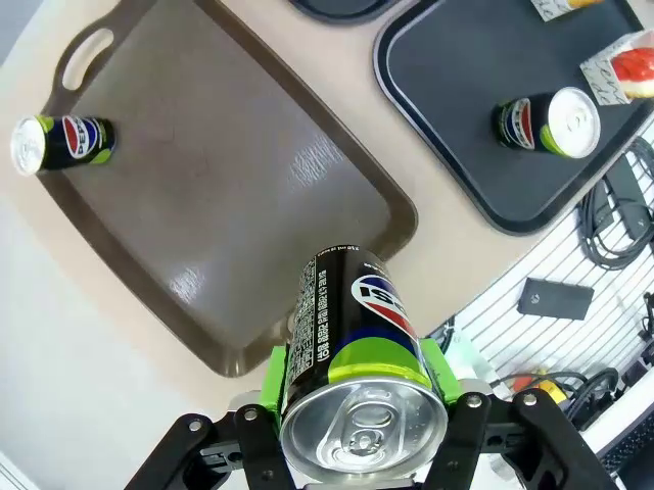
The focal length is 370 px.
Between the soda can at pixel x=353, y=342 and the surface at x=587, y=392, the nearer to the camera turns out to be the soda can at pixel x=353, y=342.
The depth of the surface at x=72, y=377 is 45cm.
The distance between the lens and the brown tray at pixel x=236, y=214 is 37cm.
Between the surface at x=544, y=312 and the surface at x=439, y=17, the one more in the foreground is the surface at x=439, y=17.
